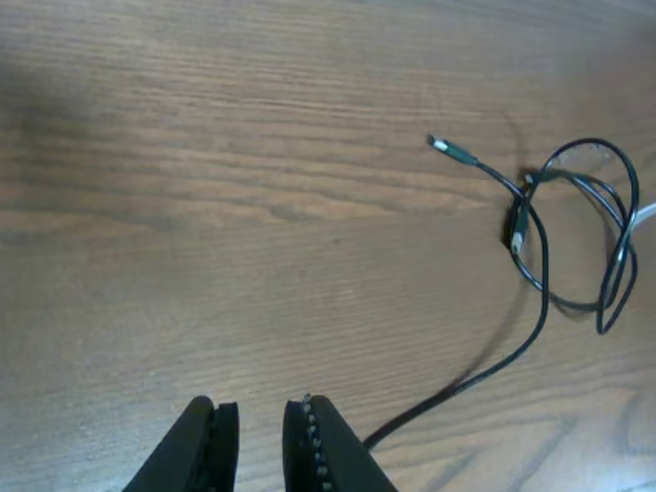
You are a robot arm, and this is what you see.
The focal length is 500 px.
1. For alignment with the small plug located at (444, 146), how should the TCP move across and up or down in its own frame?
Right: 15.2 cm, then down: 3.5 cm.
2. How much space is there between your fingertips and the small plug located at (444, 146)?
Roughly 37.3 cm.
